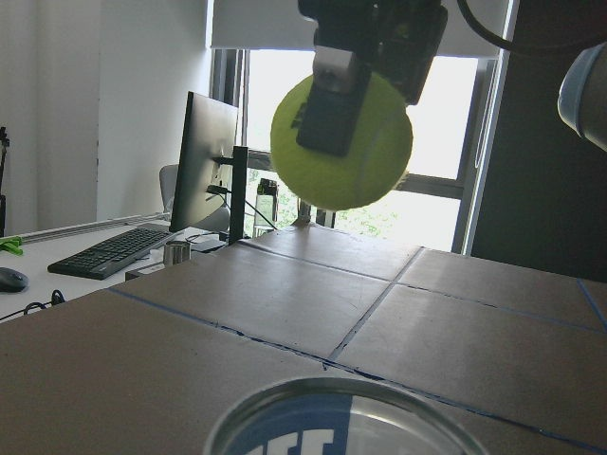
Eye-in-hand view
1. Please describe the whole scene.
A dark gripper holds a yellow-green tennis ball over a brown surface marked with blue lines, with the top of a round blue and white object in the foreground. On the left is a white desk with a monitor, a black keyboard and a mouse. Behind them are a bright window with a blind, a pale wall and a dark wall.
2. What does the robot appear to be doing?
It seems to be moving a tennis ball it has gripped, perhaps to put it in or on the round object below.
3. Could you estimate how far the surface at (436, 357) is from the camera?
62.9 cm.
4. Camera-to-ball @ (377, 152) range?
18.2 cm.
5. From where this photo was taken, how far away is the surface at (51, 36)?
218.1 cm.
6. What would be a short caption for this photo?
Gripper holding a ball above a table
